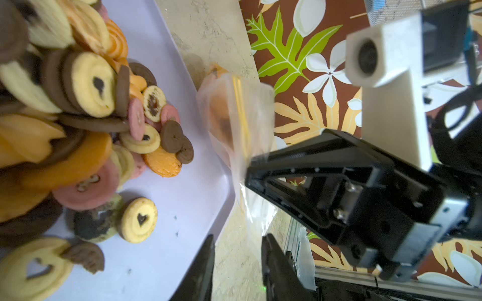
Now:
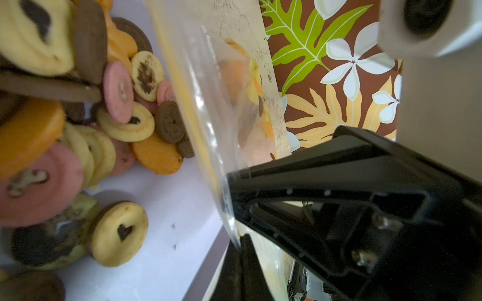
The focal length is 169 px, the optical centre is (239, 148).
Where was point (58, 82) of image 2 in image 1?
[107, 120]
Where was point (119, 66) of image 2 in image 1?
[136, 101]
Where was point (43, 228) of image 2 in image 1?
[90, 214]
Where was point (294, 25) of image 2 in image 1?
[277, 42]
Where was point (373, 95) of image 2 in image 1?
[348, 102]
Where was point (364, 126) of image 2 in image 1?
[342, 129]
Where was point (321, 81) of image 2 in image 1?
[303, 90]
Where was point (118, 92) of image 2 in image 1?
[137, 119]
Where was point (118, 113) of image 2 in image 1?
[137, 134]
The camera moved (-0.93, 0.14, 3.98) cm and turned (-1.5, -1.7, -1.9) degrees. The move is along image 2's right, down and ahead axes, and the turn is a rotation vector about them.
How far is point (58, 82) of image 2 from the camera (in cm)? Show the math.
In image 1: (107, 120)
Lens distortion: small
With the camera's turn undone = (107, 120) rotated by (1.5, 1.7, 1.9) degrees = (115, 112)
Parallax in x = 115 - 58 = 57 px
Pixels from centre = 115 - 239 = -124 px
Depth = (focal length * move right - pixels from centre * move ahead) / parallax = (169 * (-0.93) - (-124) * 3.98) / 57 = (-157.17 - (-493.52)) / 57 = 336.35 / 57 = 5.9 cm
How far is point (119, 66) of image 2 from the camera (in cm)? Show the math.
In image 1: (136, 101)
Lens distortion: small
With the camera's turn undone = (136, 101) rotated by (1.5, 1.7, 1.9) degrees = (144, 94)
Parallax in y = 94 - 66 = 28 px
Pixels from centre = 94 - 148 = -54 px
Depth = (focal length * move down - pixels from centre * move ahead) / parallax = (169 * 0.14 - (-54) * 3.98) / 28 = (23.66 - (-214.92)) / 28 = 238.58 / 28 = 8.5 cm
